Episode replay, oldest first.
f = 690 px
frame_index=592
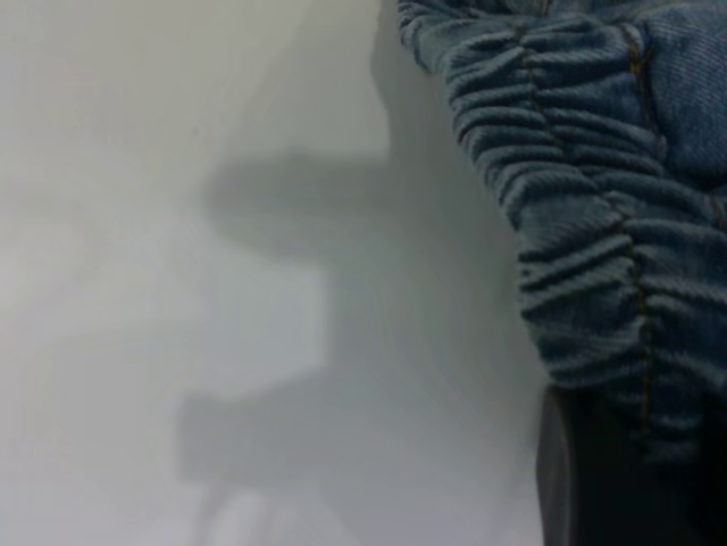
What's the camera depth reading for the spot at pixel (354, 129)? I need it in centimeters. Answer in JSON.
{"value_cm": 21.2}
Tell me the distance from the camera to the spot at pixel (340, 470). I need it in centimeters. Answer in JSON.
{"value_cm": 21.4}
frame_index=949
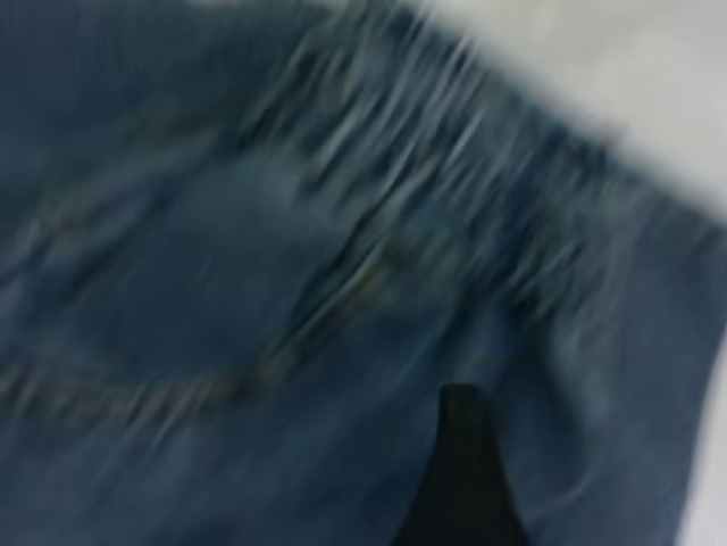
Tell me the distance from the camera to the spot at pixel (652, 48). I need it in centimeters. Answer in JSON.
{"value_cm": 33.8}
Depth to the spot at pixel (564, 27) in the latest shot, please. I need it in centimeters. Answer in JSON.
{"value_cm": 32.7}
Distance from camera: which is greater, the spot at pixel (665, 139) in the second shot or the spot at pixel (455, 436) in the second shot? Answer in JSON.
{"value": "spot at pixel (665, 139) in the second shot"}
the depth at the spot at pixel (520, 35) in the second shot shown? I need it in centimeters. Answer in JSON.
{"value_cm": 32.0}
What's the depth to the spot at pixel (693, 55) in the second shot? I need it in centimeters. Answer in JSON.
{"value_cm": 34.3}
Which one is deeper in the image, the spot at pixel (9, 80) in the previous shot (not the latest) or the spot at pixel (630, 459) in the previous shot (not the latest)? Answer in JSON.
{"value": "spot at pixel (9, 80) in the previous shot (not the latest)"}
